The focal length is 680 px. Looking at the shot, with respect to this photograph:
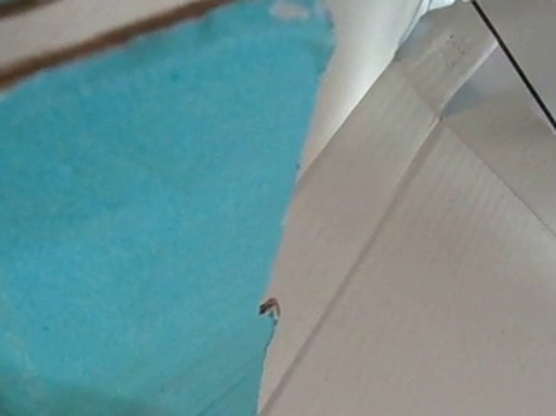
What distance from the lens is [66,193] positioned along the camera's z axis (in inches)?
1.93

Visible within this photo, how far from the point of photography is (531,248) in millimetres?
255

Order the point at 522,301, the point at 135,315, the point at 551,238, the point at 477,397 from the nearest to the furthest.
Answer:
the point at 135,315, the point at 477,397, the point at 522,301, the point at 551,238

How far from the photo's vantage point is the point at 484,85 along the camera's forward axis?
11.02 inches

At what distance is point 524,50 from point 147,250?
0.282m

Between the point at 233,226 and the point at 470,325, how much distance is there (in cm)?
17.4

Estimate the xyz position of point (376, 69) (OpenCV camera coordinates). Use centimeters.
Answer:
(3.3, -4.7, 24.0)

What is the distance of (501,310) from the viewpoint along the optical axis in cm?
23.4

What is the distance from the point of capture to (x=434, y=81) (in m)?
0.264

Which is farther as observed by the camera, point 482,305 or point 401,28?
point 401,28

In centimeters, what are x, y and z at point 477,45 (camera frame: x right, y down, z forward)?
(8.2, -6.6, 28.8)

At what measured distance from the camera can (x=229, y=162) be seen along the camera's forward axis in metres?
0.061

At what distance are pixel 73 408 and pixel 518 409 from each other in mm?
190

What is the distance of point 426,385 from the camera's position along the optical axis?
204 millimetres

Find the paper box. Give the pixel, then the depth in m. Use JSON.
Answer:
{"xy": [469, 372], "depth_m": 0.215}

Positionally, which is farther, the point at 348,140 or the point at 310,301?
the point at 348,140

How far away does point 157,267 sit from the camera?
6.2 centimetres

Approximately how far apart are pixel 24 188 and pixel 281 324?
0.145 m
